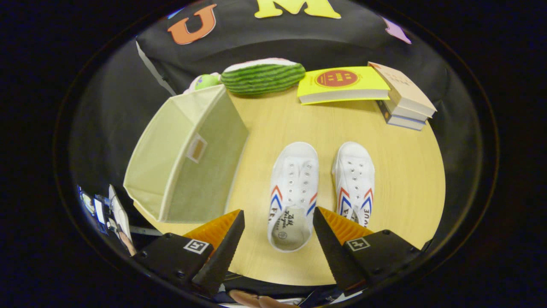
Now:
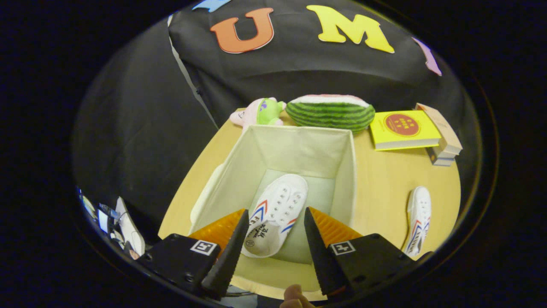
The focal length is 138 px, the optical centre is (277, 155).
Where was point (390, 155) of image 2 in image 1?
[320, 109]
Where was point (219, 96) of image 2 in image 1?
[180, 79]
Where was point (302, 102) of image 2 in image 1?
[225, 71]
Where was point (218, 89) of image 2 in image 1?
[179, 74]
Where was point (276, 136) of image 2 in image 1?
[185, 102]
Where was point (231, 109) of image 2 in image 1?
hidden
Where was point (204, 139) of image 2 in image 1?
hidden
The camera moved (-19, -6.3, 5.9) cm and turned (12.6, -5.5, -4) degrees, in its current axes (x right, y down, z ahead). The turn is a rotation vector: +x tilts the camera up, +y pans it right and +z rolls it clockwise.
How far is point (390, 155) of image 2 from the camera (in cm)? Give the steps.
Match in image 1: (320, 109)
Lens distortion: too large to triangulate
Depth by eye ≈ 32.4 cm
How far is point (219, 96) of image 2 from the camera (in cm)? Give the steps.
Match in image 1: (180, 79)
Lens distortion: too large to triangulate
Depth by eye ≈ 69.8 cm
